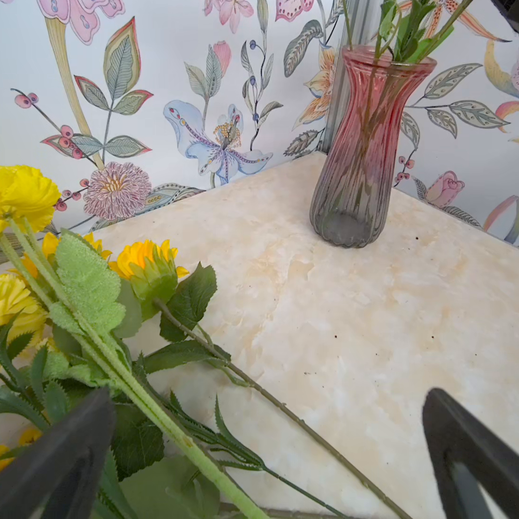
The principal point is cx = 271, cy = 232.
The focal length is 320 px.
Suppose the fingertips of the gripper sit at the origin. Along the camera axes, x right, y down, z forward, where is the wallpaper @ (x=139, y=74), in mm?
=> [-159, -228, 293]
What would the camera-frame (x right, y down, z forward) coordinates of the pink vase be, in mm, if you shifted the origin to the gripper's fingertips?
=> [99, -79, 293]
